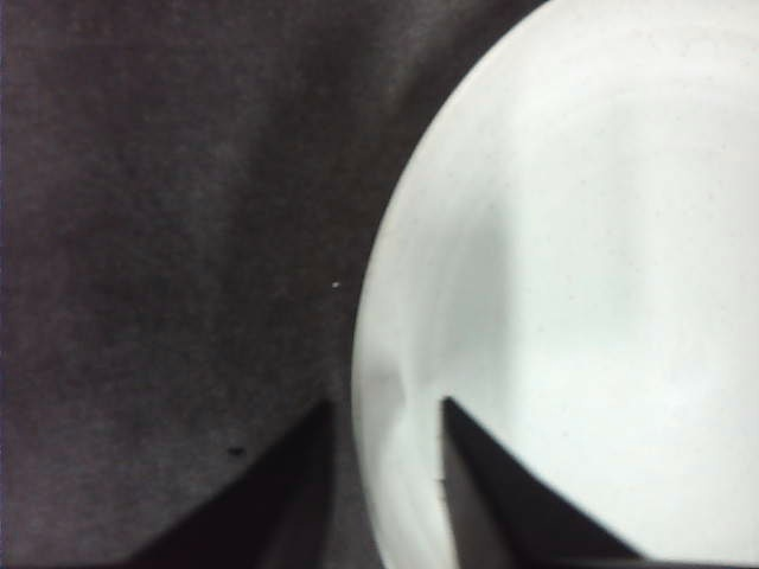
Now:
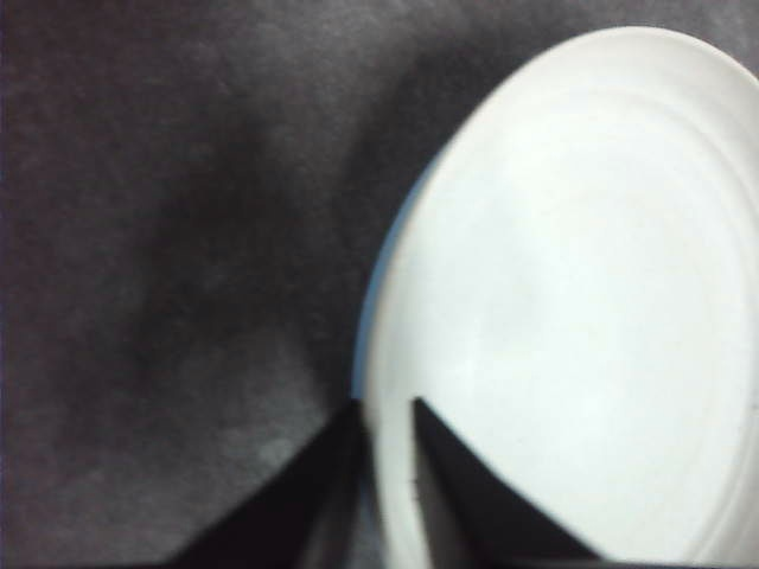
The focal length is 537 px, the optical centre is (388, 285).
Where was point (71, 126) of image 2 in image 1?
out of view
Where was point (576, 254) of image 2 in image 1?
out of view
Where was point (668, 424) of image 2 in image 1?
out of view
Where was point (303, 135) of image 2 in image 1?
out of view
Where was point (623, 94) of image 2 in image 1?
out of view
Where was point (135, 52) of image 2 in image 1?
out of view
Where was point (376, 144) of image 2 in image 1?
out of view
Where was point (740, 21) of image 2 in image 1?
out of view
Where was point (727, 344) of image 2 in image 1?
out of view
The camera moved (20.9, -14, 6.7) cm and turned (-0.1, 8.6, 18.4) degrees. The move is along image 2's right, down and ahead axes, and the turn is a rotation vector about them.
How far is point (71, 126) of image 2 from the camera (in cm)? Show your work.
In image 1: out of view, so can't triangulate
Estimated depth ≈ 13.7 cm
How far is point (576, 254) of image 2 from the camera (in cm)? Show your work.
In image 1: out of view, so can't triangulate
Estimated depth ≈ 18.2 cm
